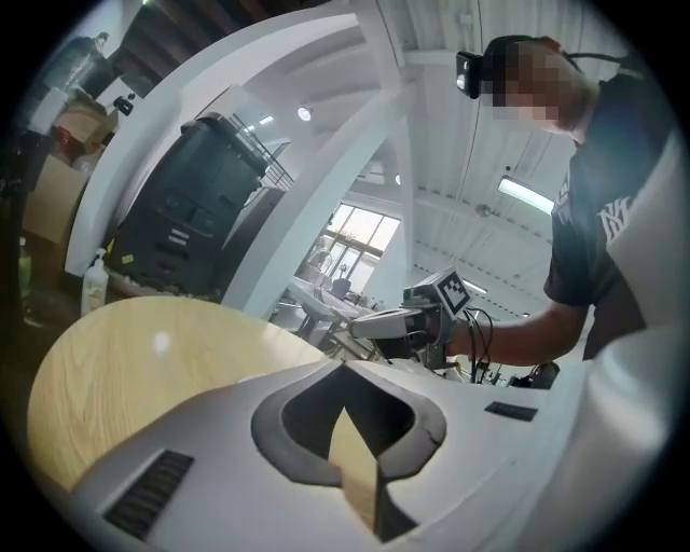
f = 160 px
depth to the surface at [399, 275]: 17.4 ft
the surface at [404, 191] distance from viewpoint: 7.1 ft
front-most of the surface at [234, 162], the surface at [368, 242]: the surface at [234, 162]
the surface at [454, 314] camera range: 0.7 ft
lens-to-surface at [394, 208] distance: 17.6 ft
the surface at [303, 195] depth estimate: 2.6 ft
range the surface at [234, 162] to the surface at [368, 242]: 16.8 ft
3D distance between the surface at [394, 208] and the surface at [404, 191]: 11.4 ft
